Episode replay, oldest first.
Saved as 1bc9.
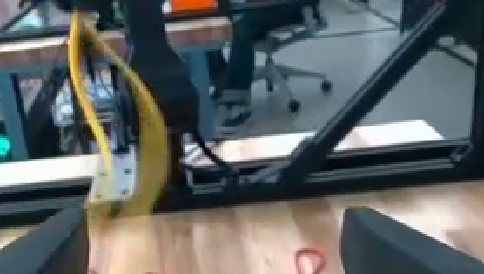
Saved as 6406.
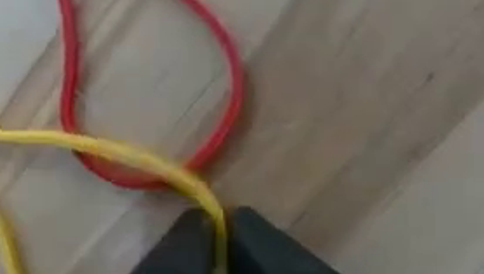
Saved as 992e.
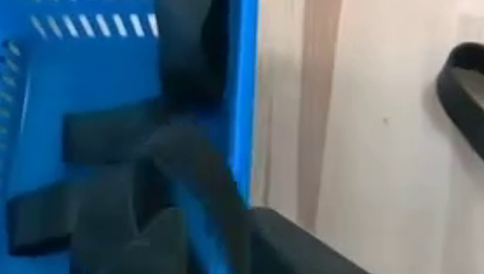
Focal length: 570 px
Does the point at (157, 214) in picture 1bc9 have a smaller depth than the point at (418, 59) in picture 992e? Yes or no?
no

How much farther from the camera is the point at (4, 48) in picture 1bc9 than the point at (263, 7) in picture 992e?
1.332 meters

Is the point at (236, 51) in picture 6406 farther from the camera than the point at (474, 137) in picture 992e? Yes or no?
no

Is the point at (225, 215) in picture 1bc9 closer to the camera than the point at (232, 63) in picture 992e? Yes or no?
no

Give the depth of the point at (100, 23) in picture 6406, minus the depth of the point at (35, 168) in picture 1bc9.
-0.606 meters

